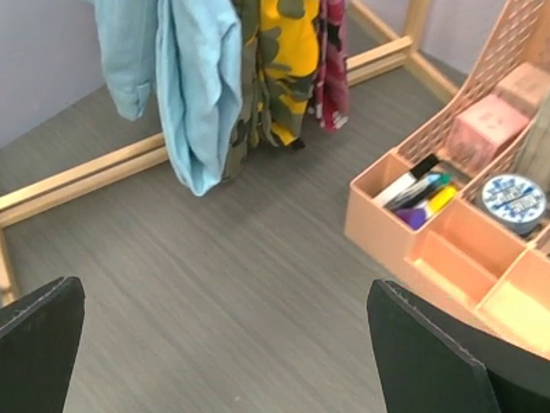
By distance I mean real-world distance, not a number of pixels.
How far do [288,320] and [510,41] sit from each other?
0.394 meters

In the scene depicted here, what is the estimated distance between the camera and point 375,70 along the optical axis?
2.510 ft

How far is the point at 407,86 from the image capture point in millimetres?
763

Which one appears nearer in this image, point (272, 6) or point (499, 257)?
point (272, 6)

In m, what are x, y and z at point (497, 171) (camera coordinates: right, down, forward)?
(0.234, -0.036, 0.592)

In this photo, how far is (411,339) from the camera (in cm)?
11.7

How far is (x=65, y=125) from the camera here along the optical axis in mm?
735

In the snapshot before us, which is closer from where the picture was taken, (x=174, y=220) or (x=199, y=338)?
(x=199, y=338)

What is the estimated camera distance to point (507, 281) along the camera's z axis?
0.547 metres

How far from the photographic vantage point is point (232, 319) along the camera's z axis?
1.851 feet

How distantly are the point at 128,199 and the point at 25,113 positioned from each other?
0.703 ft

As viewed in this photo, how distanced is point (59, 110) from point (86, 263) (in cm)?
27.3

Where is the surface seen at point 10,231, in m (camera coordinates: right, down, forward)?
(-0.320, 0.030, 0.632)

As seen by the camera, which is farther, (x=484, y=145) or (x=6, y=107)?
(x=6, y=107)

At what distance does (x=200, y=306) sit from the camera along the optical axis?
1.876 ft

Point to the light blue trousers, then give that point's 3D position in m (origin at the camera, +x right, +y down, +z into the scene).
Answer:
(190, 78), at (-0.069, -0.104, 0.445)

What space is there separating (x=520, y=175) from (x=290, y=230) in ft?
0.847

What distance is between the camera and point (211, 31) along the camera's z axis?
38.7 cm
